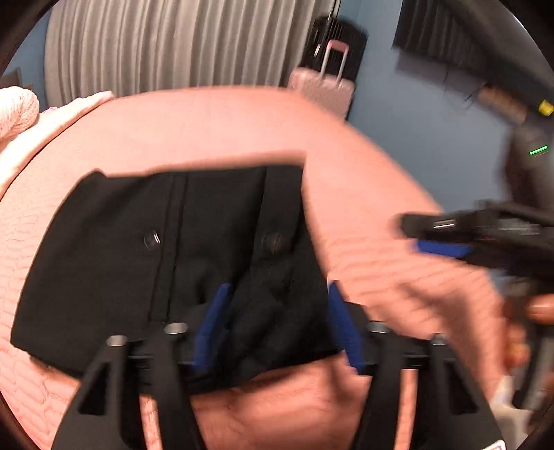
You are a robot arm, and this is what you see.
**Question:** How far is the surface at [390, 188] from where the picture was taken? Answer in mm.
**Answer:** 459 mm

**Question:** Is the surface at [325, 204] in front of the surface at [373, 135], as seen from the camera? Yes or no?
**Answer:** Yes

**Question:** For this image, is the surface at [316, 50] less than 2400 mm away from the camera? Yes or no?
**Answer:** Yes

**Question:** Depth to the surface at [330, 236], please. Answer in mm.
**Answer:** 304 mm

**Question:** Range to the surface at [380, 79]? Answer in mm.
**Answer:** 990 mm

